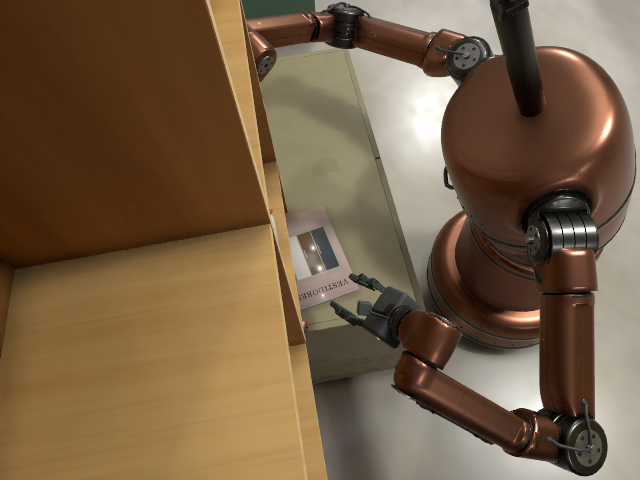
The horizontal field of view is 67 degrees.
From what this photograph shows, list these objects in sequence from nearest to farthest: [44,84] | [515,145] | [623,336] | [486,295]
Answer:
1. [44,84]
2. [515,145]
3. [486,295]
4. [623,336]

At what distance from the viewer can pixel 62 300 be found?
50.3 centimetres

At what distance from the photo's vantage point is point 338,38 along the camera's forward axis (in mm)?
1289

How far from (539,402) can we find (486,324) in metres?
0.328

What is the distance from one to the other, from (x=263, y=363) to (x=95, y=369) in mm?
164

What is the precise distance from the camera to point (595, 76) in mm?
922

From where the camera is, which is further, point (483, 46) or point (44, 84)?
point (483, 46)

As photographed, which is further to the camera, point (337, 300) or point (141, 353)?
point (337, 300)

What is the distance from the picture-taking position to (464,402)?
792 mm

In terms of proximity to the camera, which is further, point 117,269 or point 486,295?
point 486,295

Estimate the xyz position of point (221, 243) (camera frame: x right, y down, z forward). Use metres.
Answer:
(-0.108, 0.004, 0.524)

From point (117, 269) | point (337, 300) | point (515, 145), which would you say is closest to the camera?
point (117, 269)

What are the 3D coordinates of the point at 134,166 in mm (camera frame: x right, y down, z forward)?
(-161, -64, 417)

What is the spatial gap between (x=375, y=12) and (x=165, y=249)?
8.055 ft

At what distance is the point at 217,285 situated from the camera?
0.500 meters

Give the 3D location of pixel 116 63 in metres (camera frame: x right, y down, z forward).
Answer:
(-0.138, -0.120, 0.326)

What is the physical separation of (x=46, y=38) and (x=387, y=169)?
184.6cm

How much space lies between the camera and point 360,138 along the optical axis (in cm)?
146.4

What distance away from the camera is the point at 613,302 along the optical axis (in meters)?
1.732

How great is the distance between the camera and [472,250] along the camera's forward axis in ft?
4.727

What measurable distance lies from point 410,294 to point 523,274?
13.85 inches

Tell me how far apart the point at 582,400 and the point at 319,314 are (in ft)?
1.932

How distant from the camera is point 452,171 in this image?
104.0 centimetres
